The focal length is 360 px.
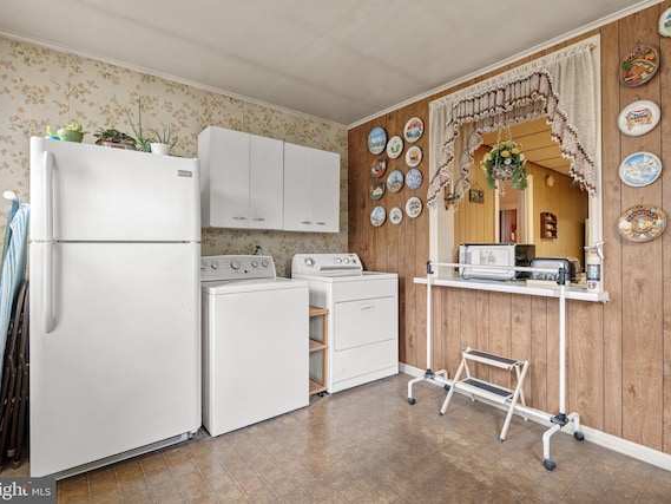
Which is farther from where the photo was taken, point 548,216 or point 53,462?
point 548,216

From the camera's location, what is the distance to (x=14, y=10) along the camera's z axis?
2.15 meters

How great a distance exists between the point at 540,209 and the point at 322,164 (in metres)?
3.50

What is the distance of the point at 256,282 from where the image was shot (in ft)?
8.60

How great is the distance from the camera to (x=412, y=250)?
3334mm

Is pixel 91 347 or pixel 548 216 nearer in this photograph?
pixel 91 347

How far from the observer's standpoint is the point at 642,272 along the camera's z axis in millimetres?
1952

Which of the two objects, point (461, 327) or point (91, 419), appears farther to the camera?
point (461, 327)

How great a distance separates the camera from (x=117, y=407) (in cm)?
200

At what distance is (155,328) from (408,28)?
2360 mm

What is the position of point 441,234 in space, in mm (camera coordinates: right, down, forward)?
(927, -154, 3095)

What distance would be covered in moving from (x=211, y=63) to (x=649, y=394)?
3531 mm

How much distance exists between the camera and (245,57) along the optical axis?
8.60ft

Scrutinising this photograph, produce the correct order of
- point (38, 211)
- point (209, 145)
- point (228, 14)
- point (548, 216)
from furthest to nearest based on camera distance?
point (548, 216)
point (209, 145)
point (228, 14)
point (38, 211)

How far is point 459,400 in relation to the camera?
279cm

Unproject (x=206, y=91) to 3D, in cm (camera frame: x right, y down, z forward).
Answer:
(-108, -136, 312)

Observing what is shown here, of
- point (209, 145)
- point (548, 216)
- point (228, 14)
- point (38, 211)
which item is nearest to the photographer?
point (38, 211)

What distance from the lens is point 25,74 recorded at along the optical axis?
244 centimetres

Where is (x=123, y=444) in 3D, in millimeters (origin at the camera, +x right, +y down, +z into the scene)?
(-1152, 1047, 2024)

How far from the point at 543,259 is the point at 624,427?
108 cm

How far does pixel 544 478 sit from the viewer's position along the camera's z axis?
71.9 inches

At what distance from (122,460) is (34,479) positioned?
14.6 inches

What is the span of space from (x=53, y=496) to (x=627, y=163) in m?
3.40
